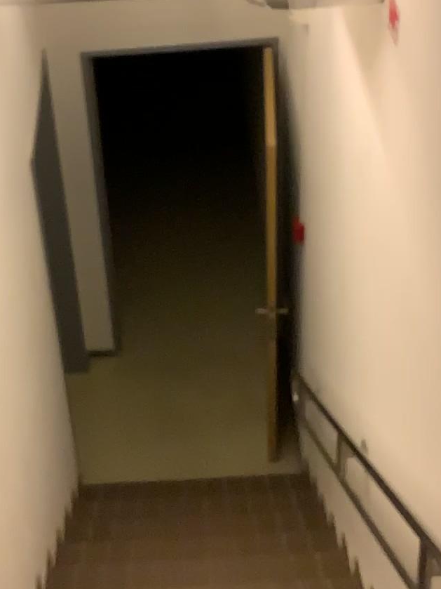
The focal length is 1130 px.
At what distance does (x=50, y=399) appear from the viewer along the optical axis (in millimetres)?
4821

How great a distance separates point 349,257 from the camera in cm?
393

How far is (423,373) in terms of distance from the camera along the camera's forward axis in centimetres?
287

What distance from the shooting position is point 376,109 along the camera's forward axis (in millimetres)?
3270

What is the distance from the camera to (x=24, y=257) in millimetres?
4529

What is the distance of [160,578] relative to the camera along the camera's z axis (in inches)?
168

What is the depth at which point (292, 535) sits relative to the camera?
189 inches

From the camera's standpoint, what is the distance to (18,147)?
4.51 m
